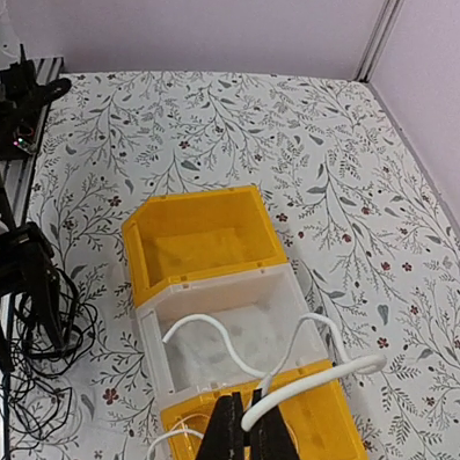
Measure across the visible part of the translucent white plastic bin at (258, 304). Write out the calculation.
Real span ≈ 18.1 cm
Edges: (147, 354), (305, 301)
Span in pixels = √((305 − 147)² + (354 − 301)²) = 167 px
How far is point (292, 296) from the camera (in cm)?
42.7
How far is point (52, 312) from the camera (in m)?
0.29
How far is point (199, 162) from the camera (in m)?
0.64
